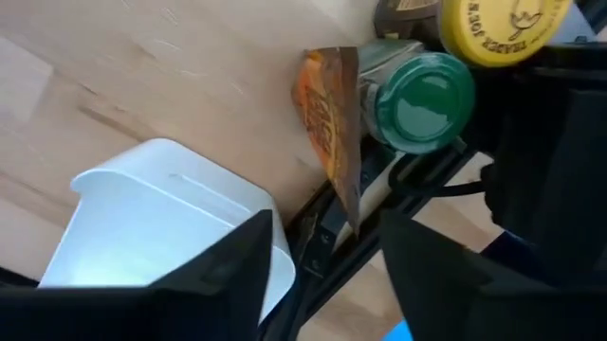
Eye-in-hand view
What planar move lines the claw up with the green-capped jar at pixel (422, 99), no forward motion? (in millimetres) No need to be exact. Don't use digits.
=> forty millimetres to the right, thirty-eight millimetres up
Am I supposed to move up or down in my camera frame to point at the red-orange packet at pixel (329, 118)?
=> up
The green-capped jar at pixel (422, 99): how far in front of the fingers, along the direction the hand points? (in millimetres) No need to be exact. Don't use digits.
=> thirty-four millimetres
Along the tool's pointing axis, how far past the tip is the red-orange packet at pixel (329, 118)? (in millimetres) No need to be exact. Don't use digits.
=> fifty-three millimetres
